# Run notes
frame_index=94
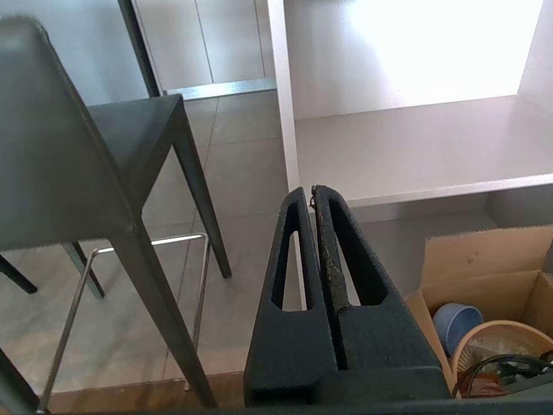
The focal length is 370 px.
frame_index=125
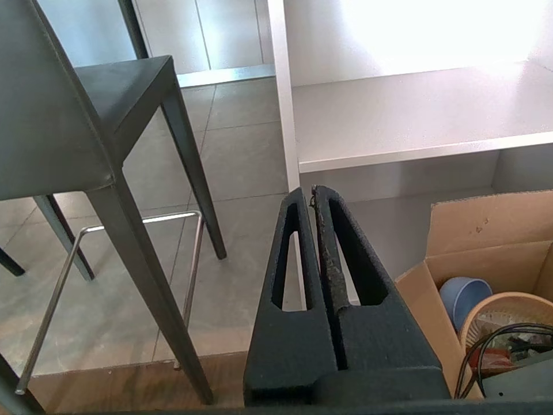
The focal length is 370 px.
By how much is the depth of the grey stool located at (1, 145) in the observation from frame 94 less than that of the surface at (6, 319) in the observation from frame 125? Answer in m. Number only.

0.591

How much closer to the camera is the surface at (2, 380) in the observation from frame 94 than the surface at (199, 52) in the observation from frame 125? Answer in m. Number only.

1.455

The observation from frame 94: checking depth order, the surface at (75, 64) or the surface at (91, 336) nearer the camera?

surface at (91, 336)

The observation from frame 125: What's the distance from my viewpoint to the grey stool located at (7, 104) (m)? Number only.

0.386

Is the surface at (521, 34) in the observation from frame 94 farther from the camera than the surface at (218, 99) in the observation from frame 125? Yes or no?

no

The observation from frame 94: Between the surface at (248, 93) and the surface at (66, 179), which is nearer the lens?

surface at (66, 179)

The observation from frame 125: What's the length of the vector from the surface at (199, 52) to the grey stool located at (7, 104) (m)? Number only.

1.923

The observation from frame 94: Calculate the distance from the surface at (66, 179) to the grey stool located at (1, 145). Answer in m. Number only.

0.072

